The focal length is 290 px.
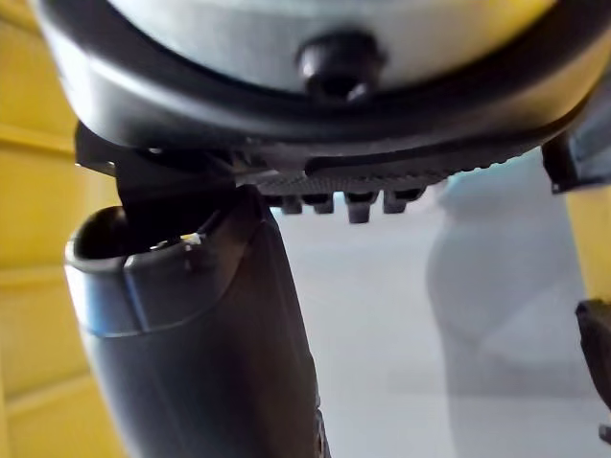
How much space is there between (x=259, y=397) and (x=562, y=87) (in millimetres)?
94

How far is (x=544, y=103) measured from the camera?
6.0cm

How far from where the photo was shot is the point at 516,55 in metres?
0.056

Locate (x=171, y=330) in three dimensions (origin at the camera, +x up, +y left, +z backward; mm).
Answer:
(-19, 25, -55)

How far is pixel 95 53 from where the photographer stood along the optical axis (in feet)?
0.189

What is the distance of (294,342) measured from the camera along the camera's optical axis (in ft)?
0.255

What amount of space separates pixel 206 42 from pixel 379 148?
0.132 ft

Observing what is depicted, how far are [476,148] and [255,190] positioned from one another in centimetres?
5.2

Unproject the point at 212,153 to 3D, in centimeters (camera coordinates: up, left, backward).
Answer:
(1.8, 2.3, -7.1)

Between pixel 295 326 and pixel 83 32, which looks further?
pixel 295 326

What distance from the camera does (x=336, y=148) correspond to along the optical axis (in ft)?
0.201

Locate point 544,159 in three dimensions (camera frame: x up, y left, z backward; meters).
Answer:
(0.021, -0.074, -0.088)

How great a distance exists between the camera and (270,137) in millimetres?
61

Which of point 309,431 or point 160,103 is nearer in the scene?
point 160,103

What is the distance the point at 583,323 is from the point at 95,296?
0.618 feet

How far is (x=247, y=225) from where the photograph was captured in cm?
6.6

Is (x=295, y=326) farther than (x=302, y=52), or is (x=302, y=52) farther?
(x=295, y=326)

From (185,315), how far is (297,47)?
55 mm

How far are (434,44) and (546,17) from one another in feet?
0.069

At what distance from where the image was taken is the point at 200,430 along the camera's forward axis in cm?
6.7

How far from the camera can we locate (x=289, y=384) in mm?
75
